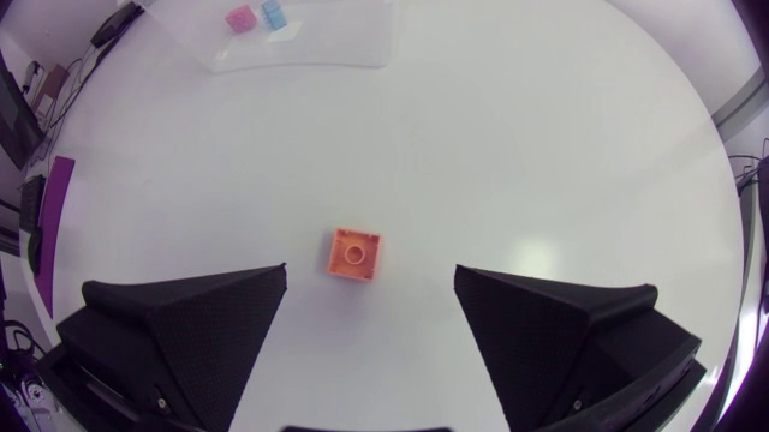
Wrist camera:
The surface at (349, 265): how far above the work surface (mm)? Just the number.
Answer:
17
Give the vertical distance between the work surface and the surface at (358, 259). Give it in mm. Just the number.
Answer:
17
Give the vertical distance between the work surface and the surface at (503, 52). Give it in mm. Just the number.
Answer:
0
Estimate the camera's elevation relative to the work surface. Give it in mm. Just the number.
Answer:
199
